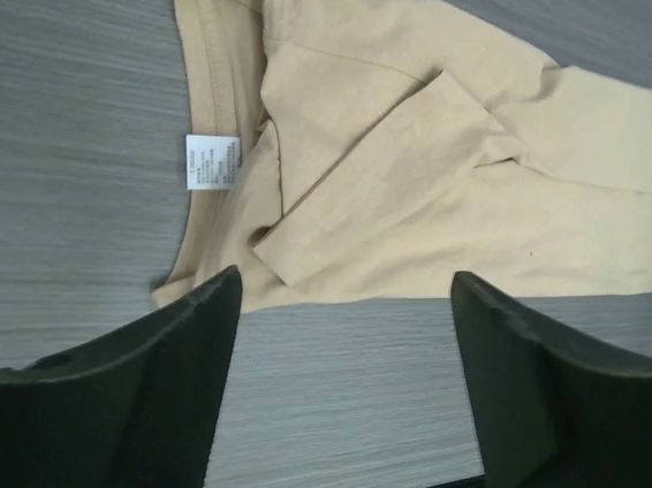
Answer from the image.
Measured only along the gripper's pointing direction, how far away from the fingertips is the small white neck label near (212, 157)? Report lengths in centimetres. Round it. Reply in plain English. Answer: Moving straight along its axis, the tool tip reaches the level of the small white neck label near (212, 157) after 12cm.
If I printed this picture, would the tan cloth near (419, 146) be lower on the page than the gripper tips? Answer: No.
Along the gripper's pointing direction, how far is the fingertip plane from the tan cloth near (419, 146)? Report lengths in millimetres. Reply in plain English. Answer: For the fingertips to be even with the tan cloth near (419, 146), the arm must advance 169mm.
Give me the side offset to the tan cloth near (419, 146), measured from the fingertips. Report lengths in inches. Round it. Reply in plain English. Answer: Centering the tool tip on the tan cloth near (419, 146) calls for a sideways translation of 2in to the right.
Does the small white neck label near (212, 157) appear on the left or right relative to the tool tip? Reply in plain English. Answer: The small white neck label near (212, 157) is positioned to the gripper's left.
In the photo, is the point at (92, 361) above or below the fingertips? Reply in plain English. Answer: In the photo, the point at (92, 361) is below the fingertips.
